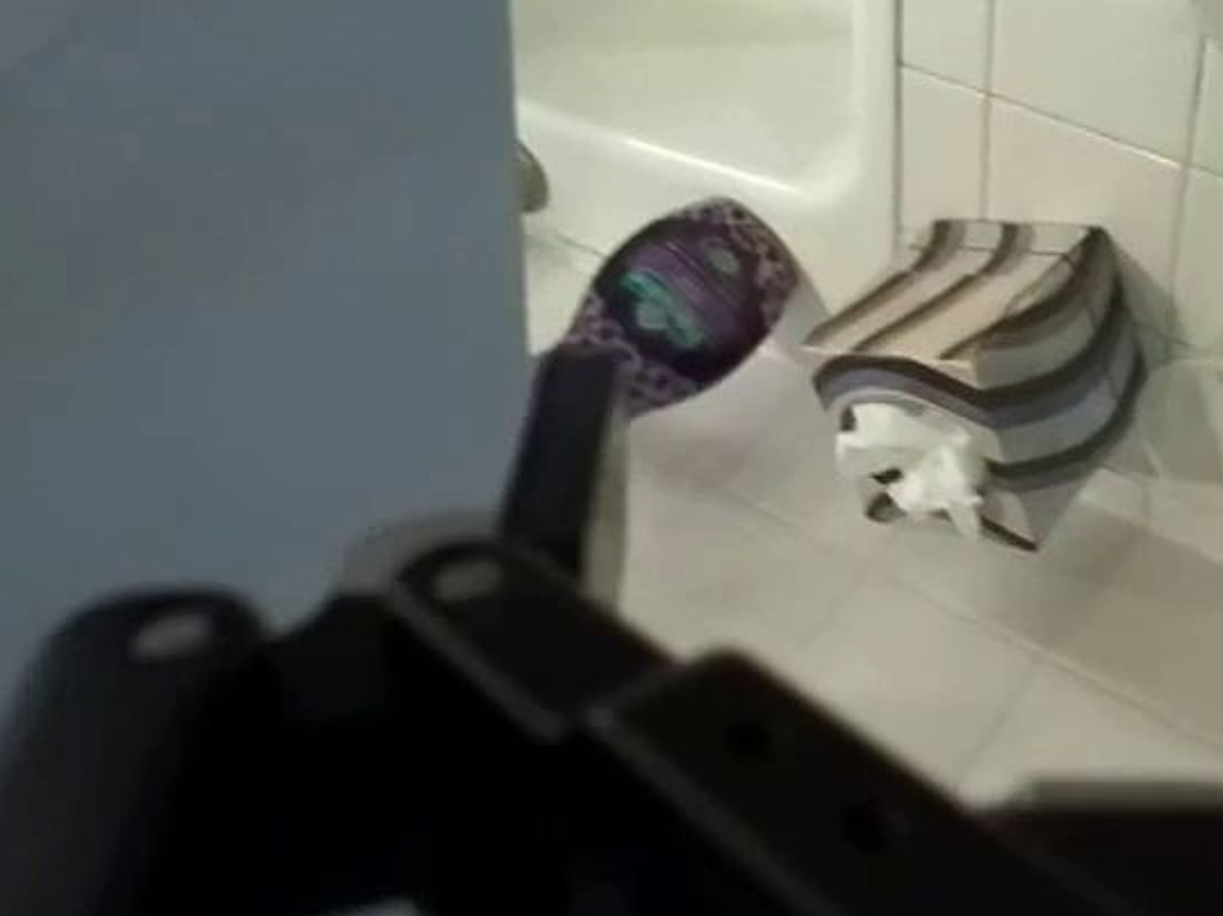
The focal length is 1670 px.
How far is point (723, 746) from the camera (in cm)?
9.1
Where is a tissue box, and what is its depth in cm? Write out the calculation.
Location: (987, 338)
Edge pixels: (898, 267), (1117, 441)
Span in the image = √((1117 − 898)² + (441 − 267)²) = 280 px
Real span ≈ 14.7 cm
Distance = focal length × real span ÷ span in the image = 1670 × 14.7 ÷ 280 = 87.7 cm
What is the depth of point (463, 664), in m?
0.106
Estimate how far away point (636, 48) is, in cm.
119.4
